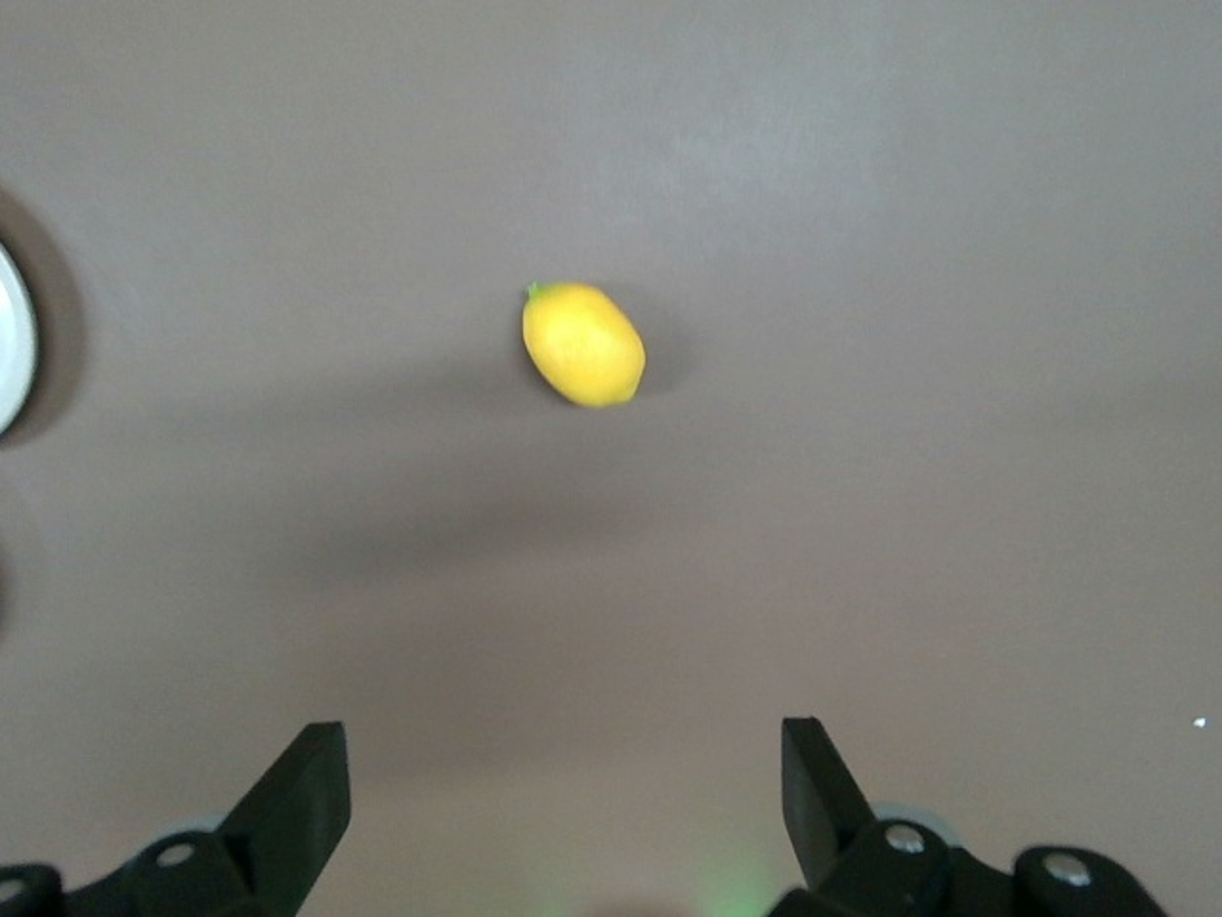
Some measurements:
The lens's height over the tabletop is 510 millimetres.
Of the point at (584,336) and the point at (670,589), the point at (584,336) is higher.
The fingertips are 369 millimetres off the tabletop.
